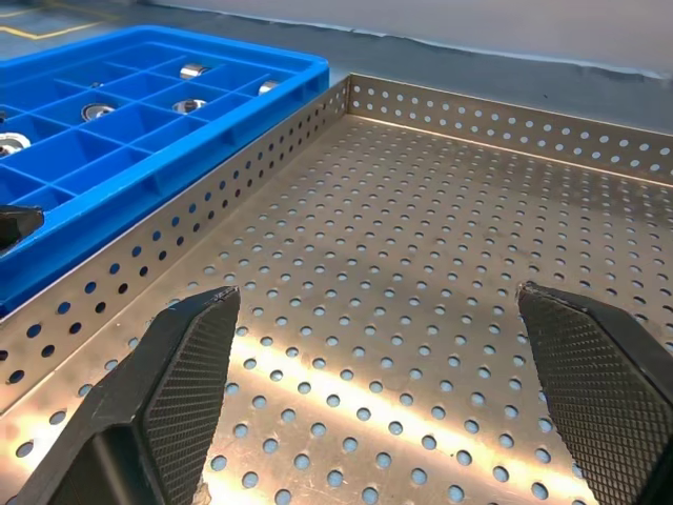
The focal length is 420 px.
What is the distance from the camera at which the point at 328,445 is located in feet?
0.617

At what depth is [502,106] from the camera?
15.26 inches

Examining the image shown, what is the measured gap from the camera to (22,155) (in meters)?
0.281

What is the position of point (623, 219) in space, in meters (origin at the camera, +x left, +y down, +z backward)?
(-0.228, -0.028, -0.324)

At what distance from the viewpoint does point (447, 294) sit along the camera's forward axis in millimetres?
262

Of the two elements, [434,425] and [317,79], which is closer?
[434,425]

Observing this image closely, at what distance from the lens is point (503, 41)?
0.614 metres

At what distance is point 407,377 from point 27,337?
0.600 ft

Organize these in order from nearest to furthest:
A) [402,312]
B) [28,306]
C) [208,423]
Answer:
[208,423]
[28,306]
[402,312]

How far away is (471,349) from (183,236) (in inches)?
7.41

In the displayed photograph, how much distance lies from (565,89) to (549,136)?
200 millimetres

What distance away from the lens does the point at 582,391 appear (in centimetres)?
7.6

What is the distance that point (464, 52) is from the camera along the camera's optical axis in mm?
634

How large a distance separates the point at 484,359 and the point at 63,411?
8.29 inches

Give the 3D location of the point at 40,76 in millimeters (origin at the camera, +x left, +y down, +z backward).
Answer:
(258, -159, -367)

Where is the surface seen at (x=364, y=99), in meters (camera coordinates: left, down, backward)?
(-0.034, -0.162, -0.436)

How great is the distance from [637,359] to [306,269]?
216 mm

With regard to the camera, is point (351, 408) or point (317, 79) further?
point (317, 79)

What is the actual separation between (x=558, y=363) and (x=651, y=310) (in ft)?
0.738

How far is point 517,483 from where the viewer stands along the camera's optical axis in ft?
0.584

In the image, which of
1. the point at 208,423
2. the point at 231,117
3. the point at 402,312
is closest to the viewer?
the point at 208,423

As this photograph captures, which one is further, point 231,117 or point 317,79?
point 317,79

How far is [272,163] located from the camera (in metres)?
0.343
